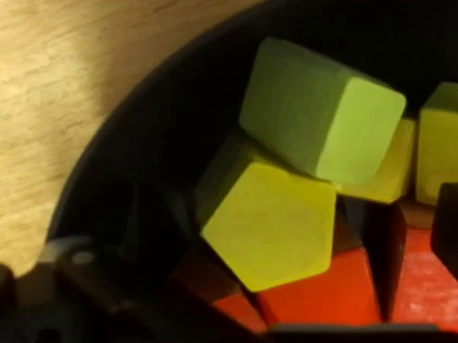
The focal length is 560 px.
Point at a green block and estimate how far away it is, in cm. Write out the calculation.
Location: (322, 112)
Edge pixels: (247, 86), (387, 145)
Span in pixels = sqrt((387 - 247)^2 + (145 - 86)^2) = 152 px
Physical span: about 4.2 cm
Distance from the camera = focal length * physical span / span in pixels = 560 * 4.2 / 152 = 15.5 cm
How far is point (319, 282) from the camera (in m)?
0.17
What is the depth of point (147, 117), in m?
0.15
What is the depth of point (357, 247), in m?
0.17
